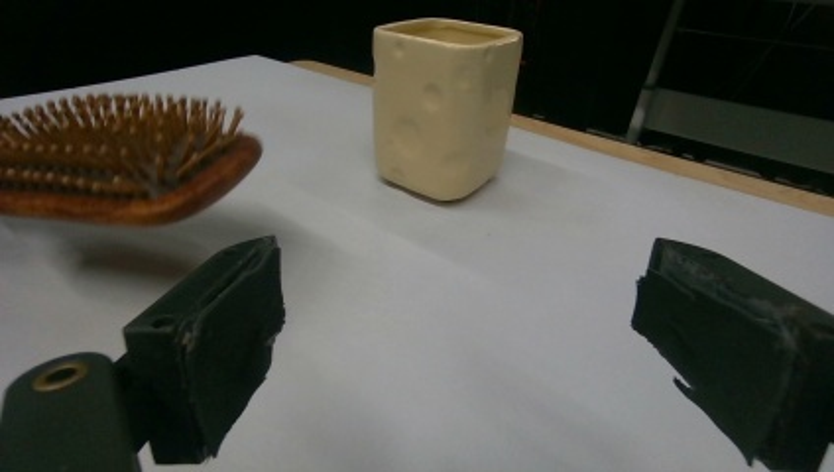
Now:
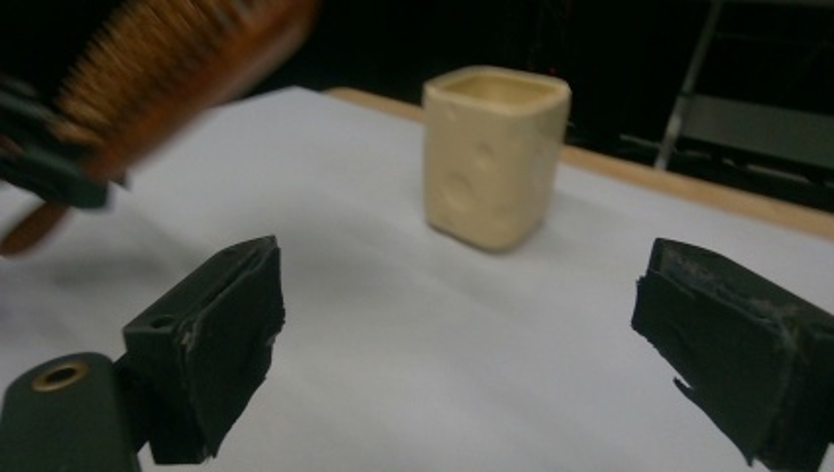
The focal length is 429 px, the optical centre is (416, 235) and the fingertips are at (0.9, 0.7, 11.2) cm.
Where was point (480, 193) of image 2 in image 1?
[429, 137]
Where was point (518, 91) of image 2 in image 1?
[470, 36]
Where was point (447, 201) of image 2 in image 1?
[397, 151]
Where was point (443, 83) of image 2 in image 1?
[392, 26]
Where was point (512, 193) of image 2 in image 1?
[462, 139]
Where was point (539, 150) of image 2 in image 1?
[489, 93]
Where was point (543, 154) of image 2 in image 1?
[494, 98]
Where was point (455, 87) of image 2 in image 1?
[405, 31]
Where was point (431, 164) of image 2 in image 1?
[380, 110]
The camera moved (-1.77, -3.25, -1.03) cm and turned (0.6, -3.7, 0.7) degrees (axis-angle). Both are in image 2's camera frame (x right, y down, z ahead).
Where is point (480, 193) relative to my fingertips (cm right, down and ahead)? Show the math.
In image 1: (429, 137)
Lens distortion: small
Corrected for the turn = (429, 137) rotated by (-0.6, 3.7, -0.7) degrees = (456, 141)
Parallax in y = 141 - 193 = -52 px
Pixels from centre = 141 - 235 = -94 px
Depth = (focal length · move down - pixels from centre · move ahead) / parallax = (429 · (-3.25) - (-94) · (-1.03)) / (-52) = (-1394.25 - 96.82) / (-52) = -1491.07 / (-52) = 28.7 cm
Right of the camera = (x - centre x) · depth / focal length = (480 - 416) · 28.7 / 429 = 4.3 cm
Down from the camera = (y - centre y) · depth / focal length = (193 - 235) · 28.7 / 429 = -2.8 cm
Offset = (right, down, depth) - fingertips = (4.3, -2.8, 28.7) - (0.9, 0.7, 11.2) = (3.4, -3.5, 17.5) cm
If I closed now, would that point be between the fingertips? no
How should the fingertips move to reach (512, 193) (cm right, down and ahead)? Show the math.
In image 1: (462, 139)
Lens distortion: small
Corrected for the turn = (462, 139) rotated by (-0.6, 3.7, -0.7) degrees = (489, 142)
Parallax in y = 142 - 193 = -51 px
Pixels from centre = 142 - 235 = -93 px
Depth = (focal length · move down - pixels from centre · move ahead) / parallax = (429 · (-3.25) - (-93) · (-1.03)) / (-51) = (-1394.25 - 95.79) / (-51) = -1490.04 / (-51) = 29.2 cm
Right of the camera = (x - centre x) · depth / focal length = (512 - 416) · 29.2 / 429 = 6.5 cm
Down from the camera = (y - centre y) · depth / focal length = (193 - 235) · 29.2 / 429 = -2.9 cm
Offset = (right, down, depth) - fingertips = (6.5, -2.9, 29.2) - (0.9, 0.7, 11.2) = (5.6, -3.6, 18.0) cm
If I closed now, would that point be between the fingertips? no
